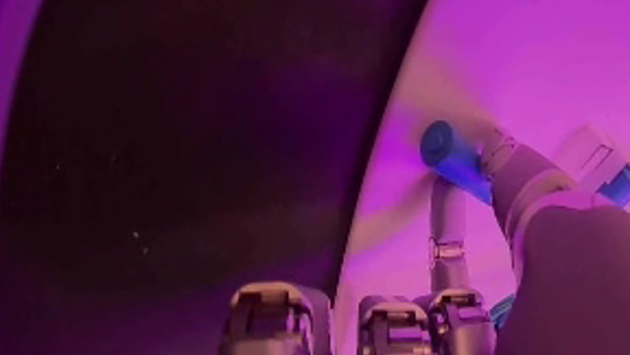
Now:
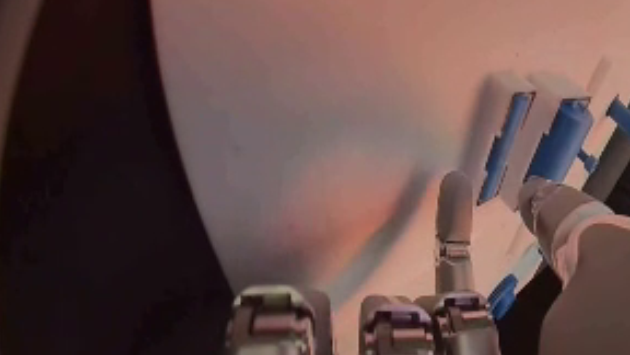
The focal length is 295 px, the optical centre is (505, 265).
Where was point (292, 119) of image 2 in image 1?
[477, 88]
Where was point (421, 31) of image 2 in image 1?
[566, 76]
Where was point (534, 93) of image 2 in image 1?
[611, 149]
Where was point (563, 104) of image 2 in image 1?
[626, 166]
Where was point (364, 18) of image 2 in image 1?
[545, 51]
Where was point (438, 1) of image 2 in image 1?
[583, 62]
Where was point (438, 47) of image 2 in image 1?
[569, 91]
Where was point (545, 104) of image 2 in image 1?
[616, 160]
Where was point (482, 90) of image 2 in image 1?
[577, 132]
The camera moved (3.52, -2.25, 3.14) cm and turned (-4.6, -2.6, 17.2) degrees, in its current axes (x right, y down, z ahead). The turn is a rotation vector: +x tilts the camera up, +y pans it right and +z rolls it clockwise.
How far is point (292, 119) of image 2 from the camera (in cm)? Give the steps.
Match in image 1: (477, 88)
Lens distortion: too large to triangulate
Depth: about 6.2 cm
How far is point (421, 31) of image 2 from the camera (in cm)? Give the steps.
Match in image 1: (566, 76)
Lens distortion: too large to triangulate
Depth: about 7.7 cm
